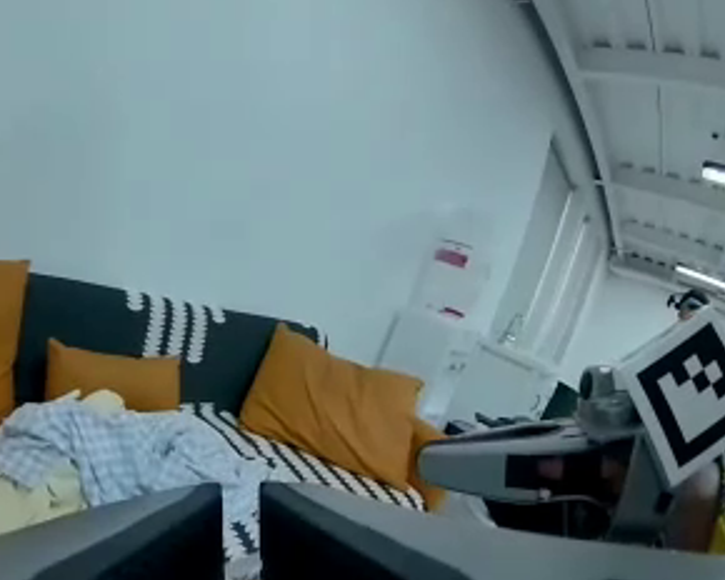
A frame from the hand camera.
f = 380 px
Which is farther from the spot the photo was taken from, the spot at pixel (1, 133) or the spot at pixel (423, 136)?
=> The spot at pixel (423, 136).
Tell me which of the blue garment at pixel (121, 448) and the spot at pixel (511, 446) is more distant from the lens.
=> The blue garment at pixel (121, 448).
Let me know the depth of the spot at pixel (421, 71).
=> 150.5 cm.
